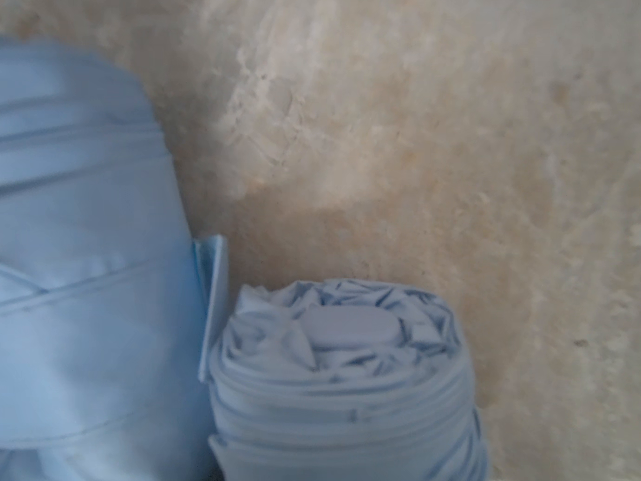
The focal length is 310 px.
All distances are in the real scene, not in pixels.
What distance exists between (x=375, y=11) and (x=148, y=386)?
0.304 ft

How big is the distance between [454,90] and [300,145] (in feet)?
0.13

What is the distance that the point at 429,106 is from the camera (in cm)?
7.5

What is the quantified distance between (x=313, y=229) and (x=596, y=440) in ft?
0.32

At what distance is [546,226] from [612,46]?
0.04 meters

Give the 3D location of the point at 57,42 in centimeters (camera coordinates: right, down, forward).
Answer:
(-7.1, -5.0, 9.7)

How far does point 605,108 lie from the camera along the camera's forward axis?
2.60 inches

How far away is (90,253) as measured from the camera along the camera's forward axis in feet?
0.21

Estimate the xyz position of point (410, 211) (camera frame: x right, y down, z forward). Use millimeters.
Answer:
(23, -7, 79)

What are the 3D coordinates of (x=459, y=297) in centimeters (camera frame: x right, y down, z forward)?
(3.7, 1.4, 8.0)

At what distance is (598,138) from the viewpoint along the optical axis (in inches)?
2.64

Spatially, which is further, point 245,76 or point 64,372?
point 245,76

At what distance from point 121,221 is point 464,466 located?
8.3 cm

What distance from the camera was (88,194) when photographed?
65 mm

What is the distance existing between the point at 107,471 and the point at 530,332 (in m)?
0.10

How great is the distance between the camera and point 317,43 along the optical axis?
0.08 metres

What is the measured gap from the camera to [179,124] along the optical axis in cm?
9.1

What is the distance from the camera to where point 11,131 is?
0.06 metres

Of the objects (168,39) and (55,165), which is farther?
(168,39)

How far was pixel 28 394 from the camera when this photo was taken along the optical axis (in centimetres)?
6.3

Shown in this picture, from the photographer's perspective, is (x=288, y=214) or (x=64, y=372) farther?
(x=288, y=214)
